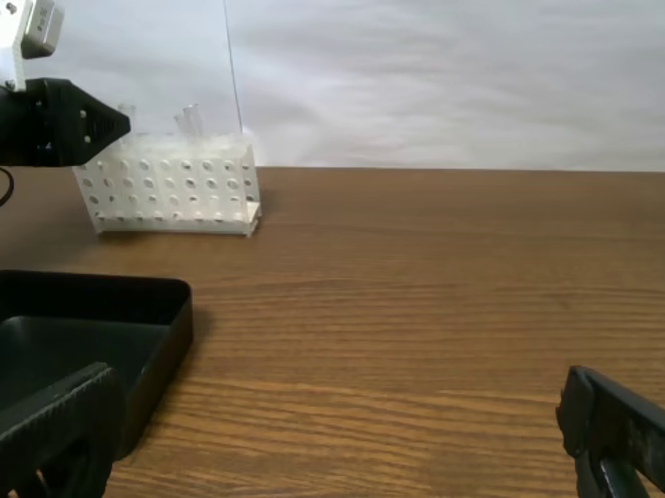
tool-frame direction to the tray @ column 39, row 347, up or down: down
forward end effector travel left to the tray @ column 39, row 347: 0.194 m
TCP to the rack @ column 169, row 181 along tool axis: 0.365 m
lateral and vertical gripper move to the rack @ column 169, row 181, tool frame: 0.181 m to the left; 0.081 m down
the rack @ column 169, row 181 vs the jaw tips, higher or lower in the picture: higher
